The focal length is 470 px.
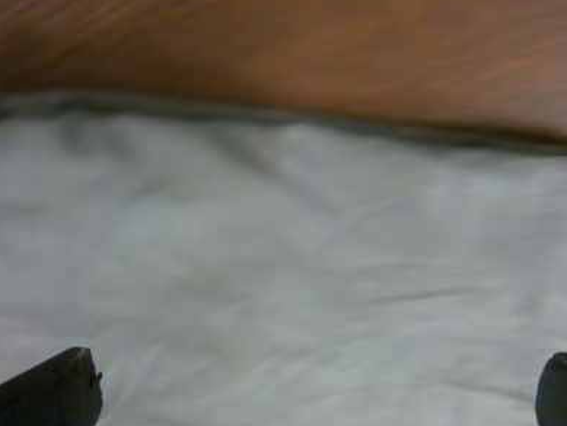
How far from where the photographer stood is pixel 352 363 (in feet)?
0.731

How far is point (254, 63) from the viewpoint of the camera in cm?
19.5

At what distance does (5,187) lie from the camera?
240 mm

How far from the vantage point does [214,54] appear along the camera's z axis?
19.8cm

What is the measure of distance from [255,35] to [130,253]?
11.8 cm

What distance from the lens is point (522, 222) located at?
7.37 inches

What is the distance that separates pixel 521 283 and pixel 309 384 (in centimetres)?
10.9

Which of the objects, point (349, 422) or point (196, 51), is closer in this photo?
point (196, 51)

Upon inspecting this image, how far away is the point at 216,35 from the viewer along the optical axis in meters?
0.196

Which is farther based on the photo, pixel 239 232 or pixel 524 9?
pixel 239 232

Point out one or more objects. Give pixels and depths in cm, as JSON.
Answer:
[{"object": "shorts", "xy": [263, 276], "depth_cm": 22.1}]

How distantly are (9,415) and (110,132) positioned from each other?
16.6 cm

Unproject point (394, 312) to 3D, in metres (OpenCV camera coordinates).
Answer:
(0.050, 0.045, 0.211)

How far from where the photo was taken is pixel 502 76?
17.4 centimetres

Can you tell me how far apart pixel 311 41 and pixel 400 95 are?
42 mm

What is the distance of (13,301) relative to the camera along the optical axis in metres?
0.259

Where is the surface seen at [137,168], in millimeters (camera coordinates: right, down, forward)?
(-66, -20, 221)

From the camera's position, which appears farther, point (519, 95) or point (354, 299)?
point (354, 299)
